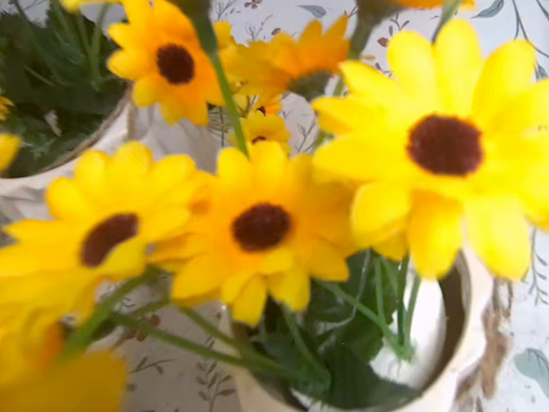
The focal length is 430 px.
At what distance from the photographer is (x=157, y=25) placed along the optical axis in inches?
5.23

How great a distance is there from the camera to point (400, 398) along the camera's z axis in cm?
11.6

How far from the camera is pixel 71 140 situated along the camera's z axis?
0.210 m

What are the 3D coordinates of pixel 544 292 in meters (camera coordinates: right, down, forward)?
(0.126, 0.039, 0.181)

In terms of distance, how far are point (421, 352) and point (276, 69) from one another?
0.278ft

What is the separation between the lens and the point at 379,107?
0.244ft

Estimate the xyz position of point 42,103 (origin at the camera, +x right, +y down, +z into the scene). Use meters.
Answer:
(-0.093, -0.041, 0.209)

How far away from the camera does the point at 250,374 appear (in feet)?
0.421

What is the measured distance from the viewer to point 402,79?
7.5 cm

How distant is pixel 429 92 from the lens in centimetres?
7.3

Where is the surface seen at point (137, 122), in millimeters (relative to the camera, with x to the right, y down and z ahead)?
(-55, -34, 203)

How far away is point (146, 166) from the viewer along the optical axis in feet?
0.341

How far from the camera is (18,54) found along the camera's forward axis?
0.205 metres
